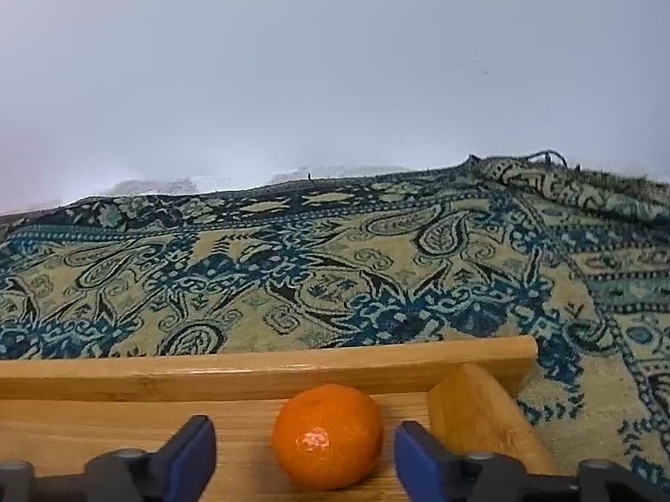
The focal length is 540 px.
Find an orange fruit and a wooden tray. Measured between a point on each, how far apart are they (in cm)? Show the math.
Orange fruit: pixel (327, 432), depth ≈ 16.7 cm
Wooden tray: pixel (58, 412), depth ≈ 22.6 cm
Gap in the image plane ≈ 12.2 cm
Depth gap = 22.6 − 16.7 = 5.9 cm
Distance = √(gap in the image plane² + depth gap²) = √(12.2² + 5.9²) = 13.6 cm
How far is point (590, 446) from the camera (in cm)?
18.1
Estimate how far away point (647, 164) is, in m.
0.46
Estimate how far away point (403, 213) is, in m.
0.36
